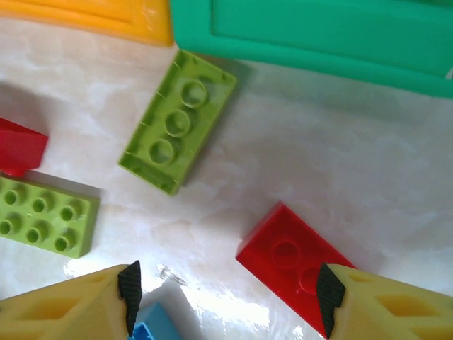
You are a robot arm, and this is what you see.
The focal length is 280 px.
If someone who confuses left with right were asked to point at the object on the right here, which would they point at, the upturned red lego seen at [294, 258] or the upturned lime lego seen at [178, 122]? Return JSON.

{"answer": "the upturned lime lego"}

For a loop over y counting up from 0 in top-left-origin pixel coordinates, which is reached first, the upturned red lego seen at [294, 258] or the upturned lime lego seen at [178, 122]? Return JSON.

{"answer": "the upturned lime lego"}

If the photo is revealed on screen with a downward wipe, which of the upturned red lego seen at [294, 258] or the upturned lime lego seen at [178, 122] shows up first? Return JSON.

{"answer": "the upturned lime lego"}

If I tell someone standing where the camera is to look right of the upturned red lego seen at [294, 258] to find the upturned lime lego seen at [178, 122], is that correct advice? Return JSON.

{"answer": "no"}

